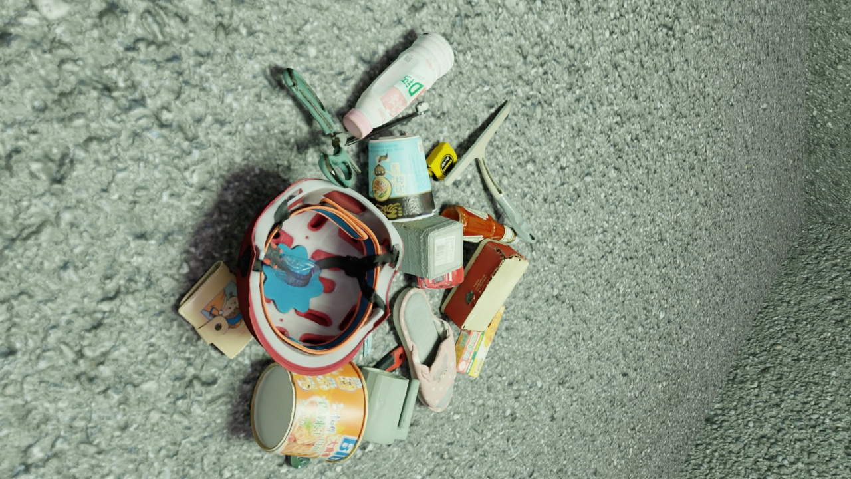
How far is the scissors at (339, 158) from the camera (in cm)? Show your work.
Edge pixels: (297, 72), (347, 188)
Physical size parallel to the image plane ≈ 16.1 cm
Size in pixels = √((347 − 297)² + (188 − 72)²) = 126 px
Focal length ≈ 610 px
Depth = focal length × physical size / size in pixels = 610 × 16.1 / 126 = 77.9 cm
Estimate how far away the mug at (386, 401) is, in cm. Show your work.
Edge pixels: (390, 372), (390, 444)
Physical size parallel to the image plane ≈ 11.8 cm
Size in pixels = 444 − 372 = 72 px
Depth = focal length × physical size / size in pixels = 610 × 11.8 / 72 = 100.0 cm
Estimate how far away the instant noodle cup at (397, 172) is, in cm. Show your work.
Edge pixels: (401, 135), (401, 220)
Physical size parallel to the image plane ≈ 12.7 cm
Size in pixels = 220 − 135 = 85 px
Depth = focal length × physical size / size in pixels = 610 × 12.7 / 85 = 91.1 cm
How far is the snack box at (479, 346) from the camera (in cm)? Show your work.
Edge pixels: (503, 306), (474, 377)
Physical size parallel to the image plane ≈ 15.2 cm
Size in pixels = √((503 − 474)² + (377 − 306)²) = 77 px
Depth = focal length × physical size / size in pixels = 610 × 15.2 / 77 = 120.4 cm
